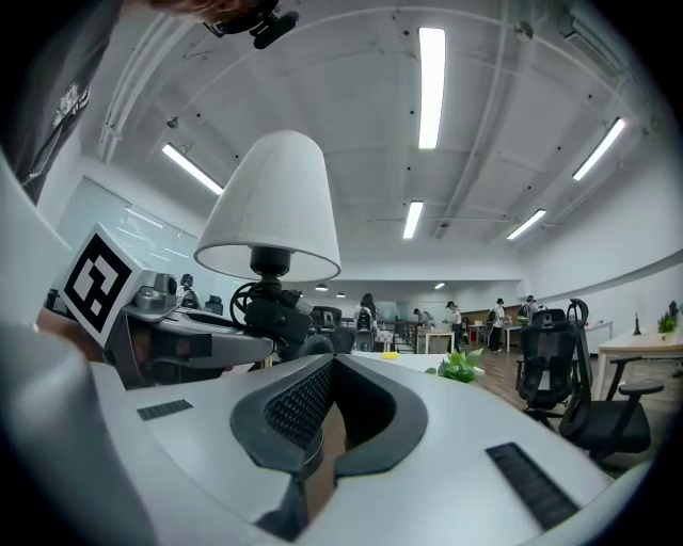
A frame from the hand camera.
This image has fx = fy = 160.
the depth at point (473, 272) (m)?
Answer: 3.59
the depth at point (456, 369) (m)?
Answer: 0.45
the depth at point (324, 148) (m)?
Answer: 2.20
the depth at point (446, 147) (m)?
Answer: 1.82
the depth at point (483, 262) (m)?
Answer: 3.53
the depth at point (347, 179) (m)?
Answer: 2.80
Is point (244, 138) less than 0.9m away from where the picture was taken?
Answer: No
